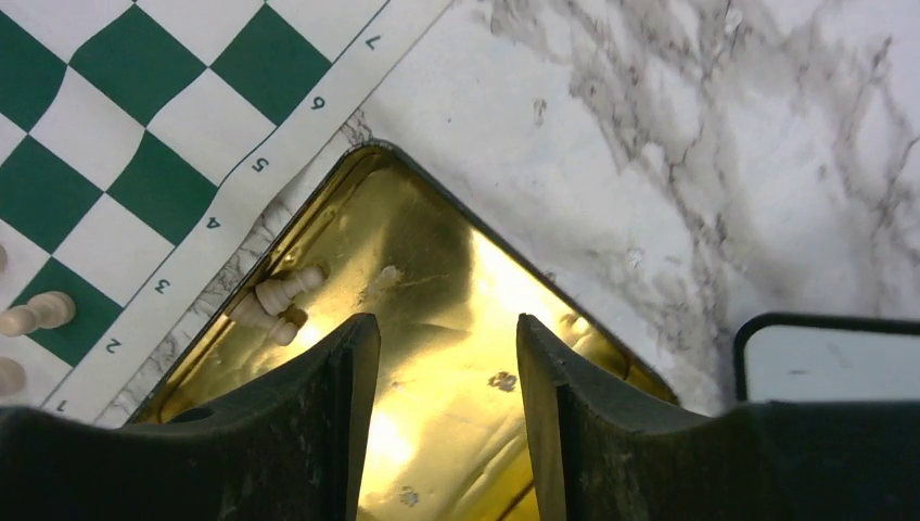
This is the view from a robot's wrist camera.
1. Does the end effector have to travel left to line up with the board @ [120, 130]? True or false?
true
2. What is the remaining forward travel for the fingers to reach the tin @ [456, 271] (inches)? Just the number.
2.3
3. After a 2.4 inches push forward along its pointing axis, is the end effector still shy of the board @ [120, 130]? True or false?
true
